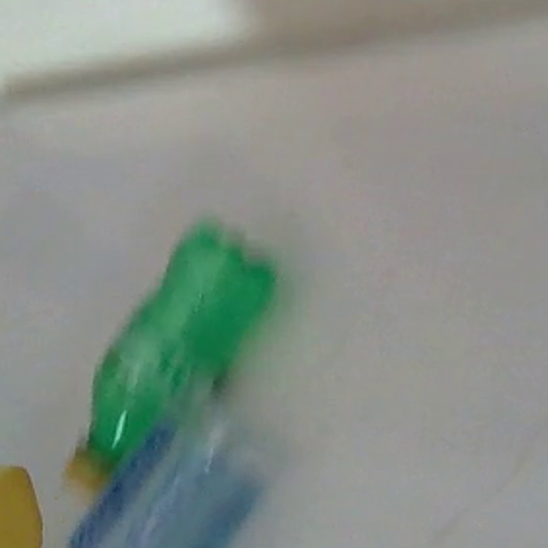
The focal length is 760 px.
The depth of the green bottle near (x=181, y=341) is 41 centimeters.
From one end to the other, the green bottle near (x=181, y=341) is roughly 15 centimeters.
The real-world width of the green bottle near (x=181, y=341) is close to 6 centimeters.
